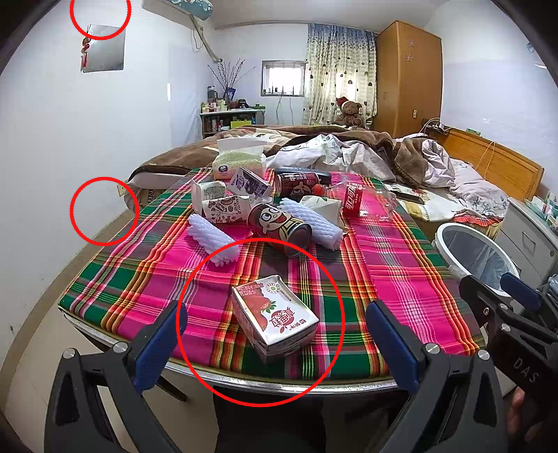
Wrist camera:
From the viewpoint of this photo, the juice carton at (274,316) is 16.8 centimeters away.
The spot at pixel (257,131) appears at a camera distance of 159.5 centimeters.
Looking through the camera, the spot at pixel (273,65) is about 206.9 centimeters away.
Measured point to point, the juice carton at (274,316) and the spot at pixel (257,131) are 172.7 centimeters apart.
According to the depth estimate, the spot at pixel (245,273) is 26.0 centimeters from the camera.
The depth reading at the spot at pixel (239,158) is 51.9 centimeters.
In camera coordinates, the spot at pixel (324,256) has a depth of 29.1 centimeters.
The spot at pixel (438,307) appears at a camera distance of 20.5 centimeters.
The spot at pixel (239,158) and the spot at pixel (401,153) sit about 86.2 centimeters from each other.
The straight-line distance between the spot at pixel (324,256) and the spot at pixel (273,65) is 287.5 centimeters.
